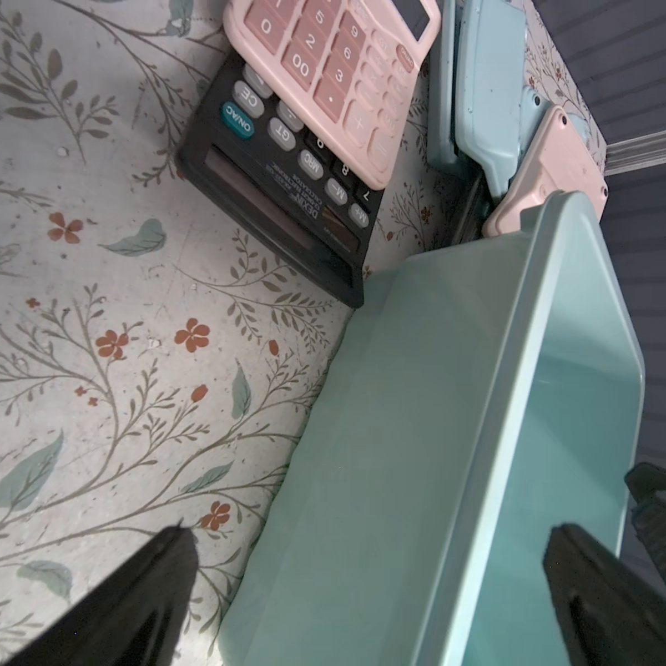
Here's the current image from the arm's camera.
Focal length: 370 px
Query: Compute the up-down displacement of the pink calculator at (338, 54) from the gripper's pointing axis in the tool frame.
(a) down by 125 millimeters (b) up by 125 millimeters
Result: (b) up by 125 millimeters
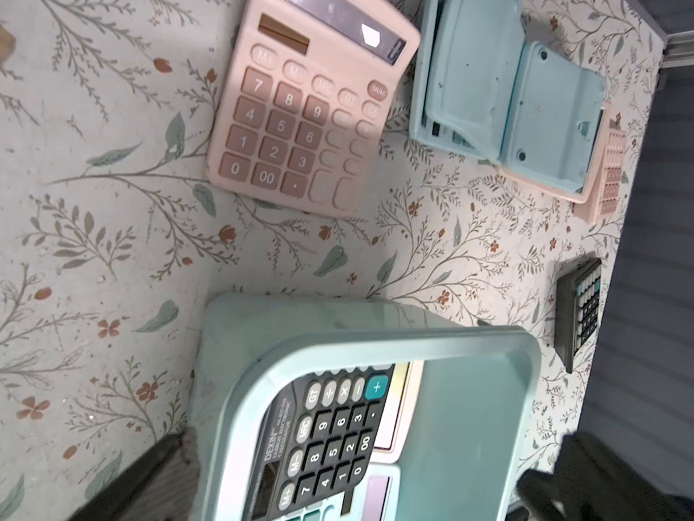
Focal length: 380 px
Query: Compute the up-down displacement of the pink calculator at (325, 43) from the gripper's pointing axis in the tool frame.
(a) down by 79 millimeters (b) up by 79 millimeters
Result: (b) up by 79 millimeters
